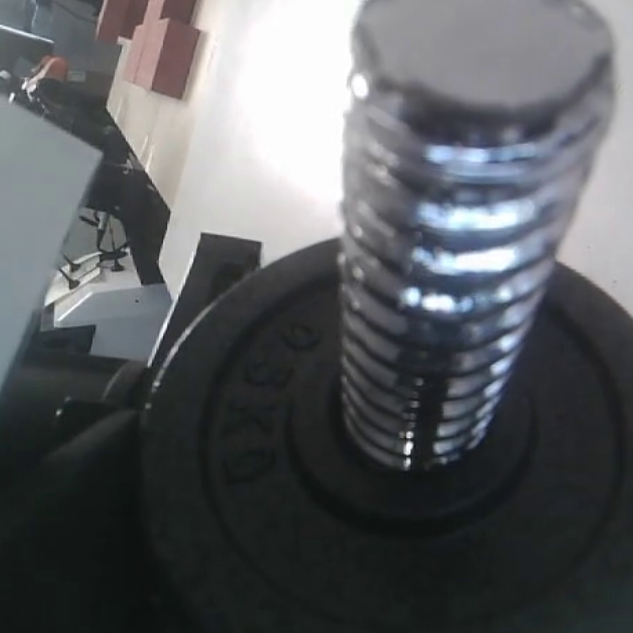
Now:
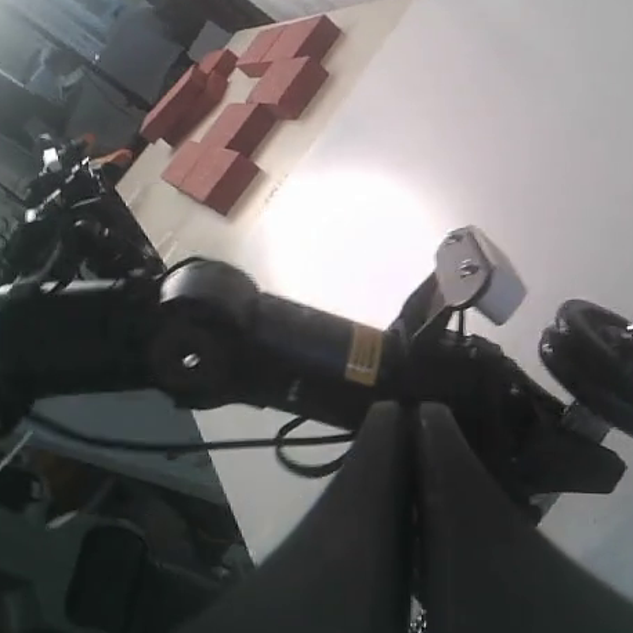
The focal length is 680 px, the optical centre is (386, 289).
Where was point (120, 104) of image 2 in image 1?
[90, 15]
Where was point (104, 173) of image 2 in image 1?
[43, 93]
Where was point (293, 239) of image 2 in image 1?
[233, 99]
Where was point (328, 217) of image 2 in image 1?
[258, 57]
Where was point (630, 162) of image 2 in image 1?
out of view
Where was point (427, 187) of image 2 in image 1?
out of view
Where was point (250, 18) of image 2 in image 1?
out of view
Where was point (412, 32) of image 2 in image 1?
out of view
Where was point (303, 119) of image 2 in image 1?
out of view
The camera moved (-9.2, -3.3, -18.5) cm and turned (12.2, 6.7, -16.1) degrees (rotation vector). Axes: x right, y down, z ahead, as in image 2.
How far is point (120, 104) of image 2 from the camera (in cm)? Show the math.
Match in image 1: (90, 15)
Lens distortion: small
With the camera's turn undone = (90, 15) rotated by (-12.2, -6.7, 16.1) degrees = (85, 82)
Parallax in x = 85 − 120 = -35 px
Pixels from centre = 85 − 386 = -301 px
Depth = (focal length × move right − pixels from centre × move ahead) ÷ parallax = (680 × (-9.2) − (-301) × (-18.5)) ÷ (-35) = (-6256 − 5568.5) ÷ (-35) = -11824.5 ÷ (-35) = 337.8 cm
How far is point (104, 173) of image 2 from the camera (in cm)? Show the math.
Match in image 1: (43, 93)
Lens distortion: small
With the camera's turn undone = (43, 93) rotated by (-12.2, -6.7, 16.1) degrees = (10, 136)
Parallax in x = 10 − 104 = -94 px
Pixels from centre = 10 − 386 = -376 px
Depth = (focal length × move right − pixels from centre × move ahead) ÷ parallax = (680 × (-9.2) − (-376) × (-18.5)) ÷ (-94) = (-6256 − 6956) ÷ (-94) = -13212 ÷ (-94) = 140.6 cm
